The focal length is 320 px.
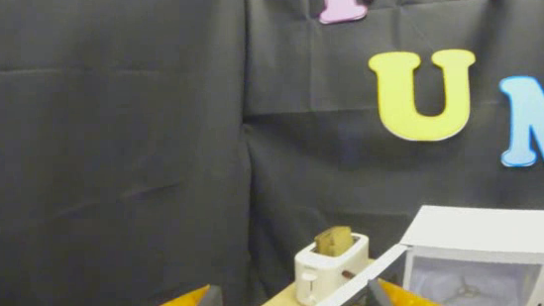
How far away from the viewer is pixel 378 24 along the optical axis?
101.5 cm

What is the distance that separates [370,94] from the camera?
104.2 centimetres

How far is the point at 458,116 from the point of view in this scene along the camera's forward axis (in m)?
0.895

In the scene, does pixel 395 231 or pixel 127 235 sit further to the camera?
pixel 395 231

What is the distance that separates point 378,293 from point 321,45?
114.3 cm

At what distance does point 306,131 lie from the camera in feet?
3.797

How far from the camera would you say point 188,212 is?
1024 millimetres

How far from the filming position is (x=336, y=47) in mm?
1098

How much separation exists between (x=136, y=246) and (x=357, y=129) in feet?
2.786

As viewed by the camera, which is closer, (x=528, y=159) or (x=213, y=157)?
(x=528, y=159)

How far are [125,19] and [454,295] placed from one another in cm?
129.7

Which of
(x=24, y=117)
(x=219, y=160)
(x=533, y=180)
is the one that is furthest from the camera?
(x=219, y=160)

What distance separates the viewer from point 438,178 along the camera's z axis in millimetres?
940

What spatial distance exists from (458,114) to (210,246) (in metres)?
0.997

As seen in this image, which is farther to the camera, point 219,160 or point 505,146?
point 219,160

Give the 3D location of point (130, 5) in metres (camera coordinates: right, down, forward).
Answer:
(-0.471, -0.541, 0.853)

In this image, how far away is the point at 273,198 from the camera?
1226 millimetres

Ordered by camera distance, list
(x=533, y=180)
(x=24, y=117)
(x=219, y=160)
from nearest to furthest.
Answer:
1. (x=24, y=117)
2. (x=533, y=180)
3. (x=219, y=160)

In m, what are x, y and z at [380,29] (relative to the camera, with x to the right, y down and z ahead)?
(0.386, -0.509, 1.011)

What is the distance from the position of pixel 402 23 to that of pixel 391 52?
0.140 m

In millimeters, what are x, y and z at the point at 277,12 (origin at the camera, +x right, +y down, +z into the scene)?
(16, -674, 1215)

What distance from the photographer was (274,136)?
1.217 m

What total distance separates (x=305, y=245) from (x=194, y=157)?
562 mm
